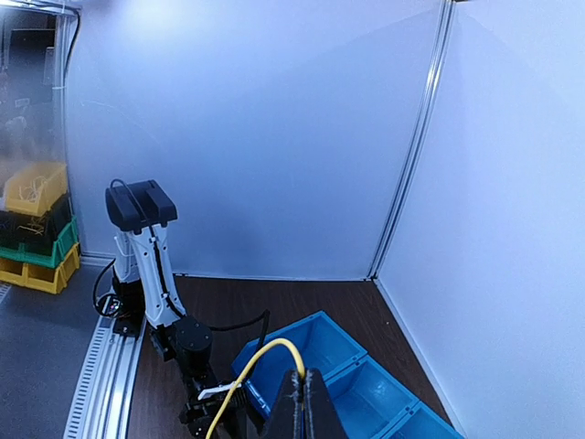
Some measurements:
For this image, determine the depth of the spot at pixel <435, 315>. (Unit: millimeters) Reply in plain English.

From the lens, the spot at pixel <435, 315> is about 748 millimeters away.

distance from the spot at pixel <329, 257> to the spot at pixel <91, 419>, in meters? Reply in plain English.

The real-world distance between the spot at pixel <329, 257> and the spot at pixel <91, 419> is approximately 0.826 meters.

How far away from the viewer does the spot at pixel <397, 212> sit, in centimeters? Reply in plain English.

Measured from the camera, the spot at pixel <397, 212> is 96.9 centimeters away.

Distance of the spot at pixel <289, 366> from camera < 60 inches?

yes

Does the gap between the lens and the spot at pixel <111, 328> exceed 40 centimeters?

yes

